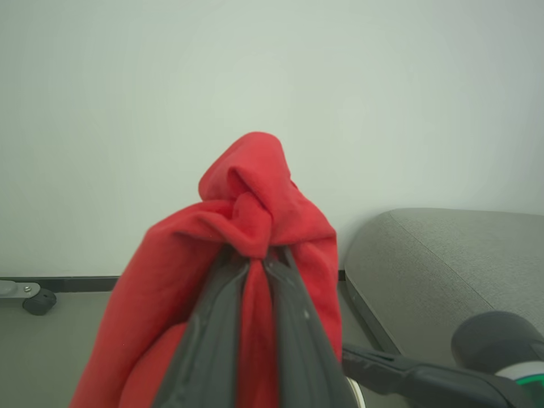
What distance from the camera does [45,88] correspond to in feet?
1.433

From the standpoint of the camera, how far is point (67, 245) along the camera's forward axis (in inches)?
22.93

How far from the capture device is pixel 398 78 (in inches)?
24.71

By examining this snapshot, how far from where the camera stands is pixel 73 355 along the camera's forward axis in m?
0.517

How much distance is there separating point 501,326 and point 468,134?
2.579ft

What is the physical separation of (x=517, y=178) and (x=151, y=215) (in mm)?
1128

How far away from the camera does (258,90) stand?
1.819 ft

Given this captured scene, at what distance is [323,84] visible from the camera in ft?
1.927

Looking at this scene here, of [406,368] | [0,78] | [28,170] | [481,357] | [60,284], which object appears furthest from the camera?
[60,284]

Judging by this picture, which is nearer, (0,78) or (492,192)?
(0,78)

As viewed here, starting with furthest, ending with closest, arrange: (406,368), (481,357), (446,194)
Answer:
1. (446,194)
2. (481,357)
3. (406,368)

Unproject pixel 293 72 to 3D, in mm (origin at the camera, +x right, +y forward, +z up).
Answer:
(43, 558, 261)

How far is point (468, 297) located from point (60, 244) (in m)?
0.851

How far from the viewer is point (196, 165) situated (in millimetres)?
590

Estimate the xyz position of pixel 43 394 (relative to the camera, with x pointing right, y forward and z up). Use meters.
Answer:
(-0.426, 0.443, -0.355)

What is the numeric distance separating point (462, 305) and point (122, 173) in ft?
2.335

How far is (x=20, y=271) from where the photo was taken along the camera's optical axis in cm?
57.5

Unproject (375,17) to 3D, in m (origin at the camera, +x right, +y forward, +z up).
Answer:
(0.201, 0.550, 0.363)

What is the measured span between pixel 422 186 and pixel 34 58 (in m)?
0.930

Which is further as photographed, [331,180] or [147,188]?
[331,180]

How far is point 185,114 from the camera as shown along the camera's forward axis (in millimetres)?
533

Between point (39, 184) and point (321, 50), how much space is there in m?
0.620

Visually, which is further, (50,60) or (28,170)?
(28,170)
